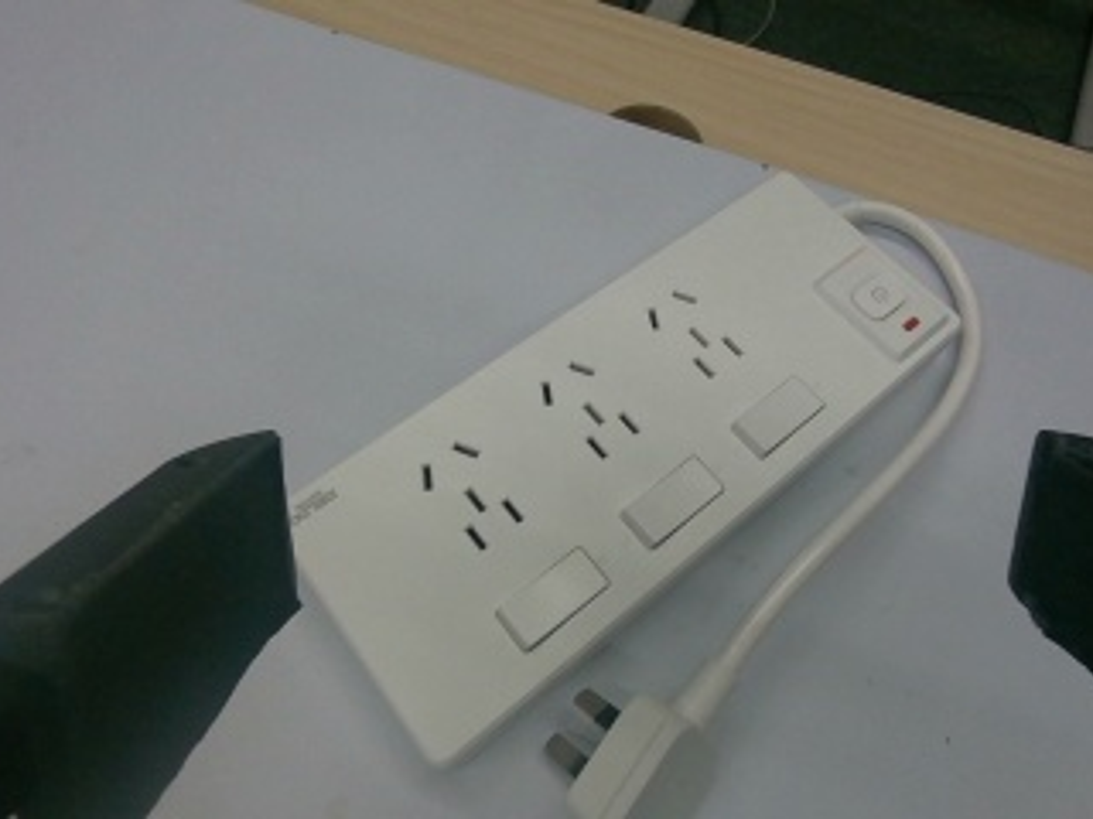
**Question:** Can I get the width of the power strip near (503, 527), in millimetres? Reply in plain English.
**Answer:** Side to side, the width of the power strip near (503, 527) is about 84 mm.

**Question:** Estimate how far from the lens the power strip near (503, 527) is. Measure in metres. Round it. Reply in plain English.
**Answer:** The power strip near (503, 527) has a depth from the camera of 0.21 m.

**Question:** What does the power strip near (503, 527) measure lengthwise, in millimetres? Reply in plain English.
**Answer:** Tip to tip, the power strip near (503, 527) measures about 210 mm.

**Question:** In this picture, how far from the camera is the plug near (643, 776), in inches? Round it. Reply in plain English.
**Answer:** The distance from the camera to the plug near (643, 776) is 7 in.

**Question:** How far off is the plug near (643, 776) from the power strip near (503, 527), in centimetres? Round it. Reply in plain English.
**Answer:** A string stretched from the power strip near (503, 527) to the plug near (643, 776) would measure 7 cm.

